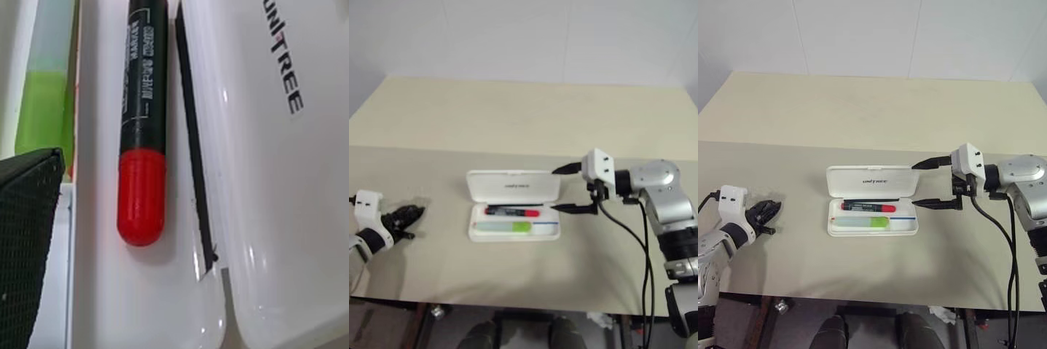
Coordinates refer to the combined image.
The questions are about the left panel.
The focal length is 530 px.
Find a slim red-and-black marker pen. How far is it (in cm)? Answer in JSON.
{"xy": [143, 126], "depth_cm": 19.9}
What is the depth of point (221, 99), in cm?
21.5
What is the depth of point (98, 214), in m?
0.195
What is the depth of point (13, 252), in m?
0.075
